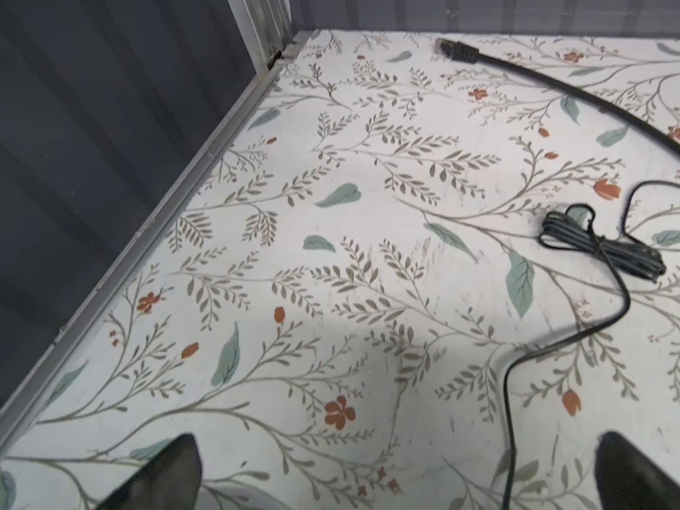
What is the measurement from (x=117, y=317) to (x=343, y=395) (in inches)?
5.95

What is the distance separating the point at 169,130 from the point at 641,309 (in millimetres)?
391

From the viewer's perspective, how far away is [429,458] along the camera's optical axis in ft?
0.582

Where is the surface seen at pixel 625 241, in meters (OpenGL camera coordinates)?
(0.164, 0.007, -0.208)

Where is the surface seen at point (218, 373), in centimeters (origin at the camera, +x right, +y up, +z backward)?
(-6.2, -5.8, -22.6)

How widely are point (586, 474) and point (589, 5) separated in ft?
1.241

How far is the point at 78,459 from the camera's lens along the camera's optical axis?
220 mm

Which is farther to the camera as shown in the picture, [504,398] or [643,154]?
[643,154]

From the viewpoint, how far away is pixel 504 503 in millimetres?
160

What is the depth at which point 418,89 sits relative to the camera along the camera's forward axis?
0.327 metres

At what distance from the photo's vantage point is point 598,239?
20.0cm

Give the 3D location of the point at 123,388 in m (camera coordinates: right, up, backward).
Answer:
(-0.113, -0.065, -0.236)

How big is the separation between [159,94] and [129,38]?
0.046 m

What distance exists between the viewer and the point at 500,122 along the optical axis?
28.4 centimetres

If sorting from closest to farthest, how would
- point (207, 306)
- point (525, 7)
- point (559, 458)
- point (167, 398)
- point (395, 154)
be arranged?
point (559, 458), point (167, 398), point (207, 306), point (395, 154), point (525, 7)

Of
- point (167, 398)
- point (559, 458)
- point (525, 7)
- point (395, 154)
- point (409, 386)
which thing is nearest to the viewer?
point (559, 458)

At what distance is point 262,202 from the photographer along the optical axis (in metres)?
0.292

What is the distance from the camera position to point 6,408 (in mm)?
296

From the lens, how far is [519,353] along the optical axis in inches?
7.48

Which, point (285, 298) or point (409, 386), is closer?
point (409, 386)

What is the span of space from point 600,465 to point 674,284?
0.156 m

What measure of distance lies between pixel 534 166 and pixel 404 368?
0.513 feet
